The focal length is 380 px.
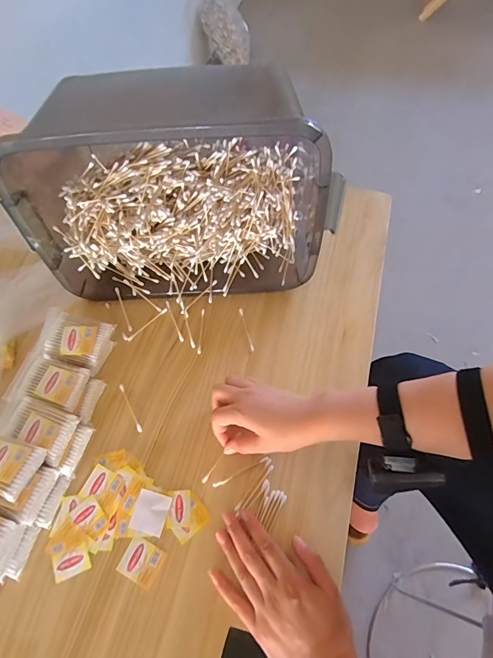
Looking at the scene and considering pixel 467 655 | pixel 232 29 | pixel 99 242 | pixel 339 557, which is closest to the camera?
pixel 339 557

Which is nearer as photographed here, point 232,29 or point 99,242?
point 99,242

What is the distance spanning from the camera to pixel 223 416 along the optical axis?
448mm

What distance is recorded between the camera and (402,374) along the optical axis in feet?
1.756

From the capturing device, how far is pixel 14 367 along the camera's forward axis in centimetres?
52.9

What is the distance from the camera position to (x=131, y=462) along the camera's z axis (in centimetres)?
47.3

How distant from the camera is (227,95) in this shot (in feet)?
1.672

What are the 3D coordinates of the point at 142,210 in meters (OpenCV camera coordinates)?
(-0.146, -0.166, 0.540)

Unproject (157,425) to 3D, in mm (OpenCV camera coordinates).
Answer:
(-114, 123, 494)

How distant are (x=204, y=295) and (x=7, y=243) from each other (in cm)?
37.3

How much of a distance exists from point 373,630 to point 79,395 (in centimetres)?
78.9

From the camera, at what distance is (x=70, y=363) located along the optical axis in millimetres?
493

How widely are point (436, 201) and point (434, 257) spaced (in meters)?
0.195

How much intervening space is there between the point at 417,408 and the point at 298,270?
0.913ft

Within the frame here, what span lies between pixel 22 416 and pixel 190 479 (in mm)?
211

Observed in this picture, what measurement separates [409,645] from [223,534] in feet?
2.167

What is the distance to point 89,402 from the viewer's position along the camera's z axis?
47.9cm

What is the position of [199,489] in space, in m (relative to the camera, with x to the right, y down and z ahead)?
(-0.056, 0.191, 0.458)

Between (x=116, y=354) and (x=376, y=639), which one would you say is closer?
(x=116, y=354)

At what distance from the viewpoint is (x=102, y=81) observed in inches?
20.21

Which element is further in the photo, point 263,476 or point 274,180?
point 274,180

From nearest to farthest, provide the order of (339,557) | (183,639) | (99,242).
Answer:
(183,639), (339,557), (99,242)

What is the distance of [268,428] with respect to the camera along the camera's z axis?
1.387 feet
